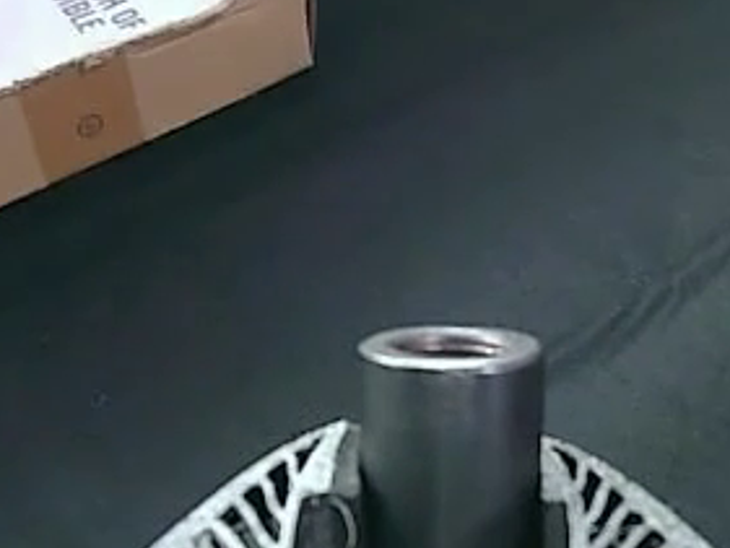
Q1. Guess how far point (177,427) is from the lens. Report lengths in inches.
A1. It's roughly 15.9 in from the lens.

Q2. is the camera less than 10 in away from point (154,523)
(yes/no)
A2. No

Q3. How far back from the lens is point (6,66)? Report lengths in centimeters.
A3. Somewhere near 47.3 cm.

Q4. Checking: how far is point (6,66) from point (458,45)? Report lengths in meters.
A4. About 0.188 m apart.

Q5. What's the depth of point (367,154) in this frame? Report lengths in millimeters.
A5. About 486 mm.

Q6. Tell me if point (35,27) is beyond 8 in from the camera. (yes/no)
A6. Yes

